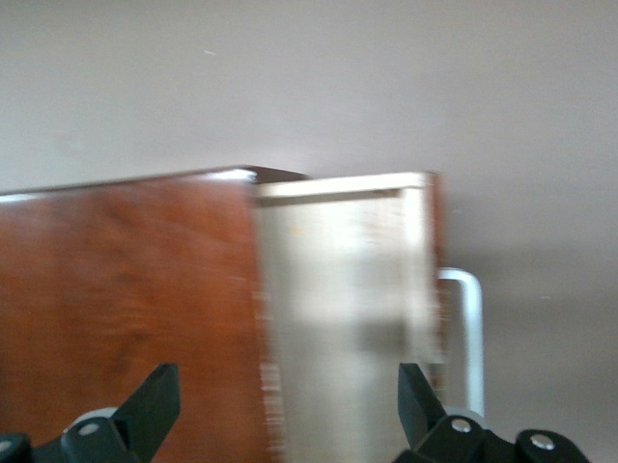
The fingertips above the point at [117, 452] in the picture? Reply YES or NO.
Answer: YES
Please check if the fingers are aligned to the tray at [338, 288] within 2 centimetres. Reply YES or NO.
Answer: NO
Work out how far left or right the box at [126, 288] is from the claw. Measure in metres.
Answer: left by 0.129
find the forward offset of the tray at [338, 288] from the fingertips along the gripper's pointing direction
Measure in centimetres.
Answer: 16.7
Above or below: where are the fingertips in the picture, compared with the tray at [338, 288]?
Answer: below
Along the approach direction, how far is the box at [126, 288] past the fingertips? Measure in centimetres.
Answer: 11.5
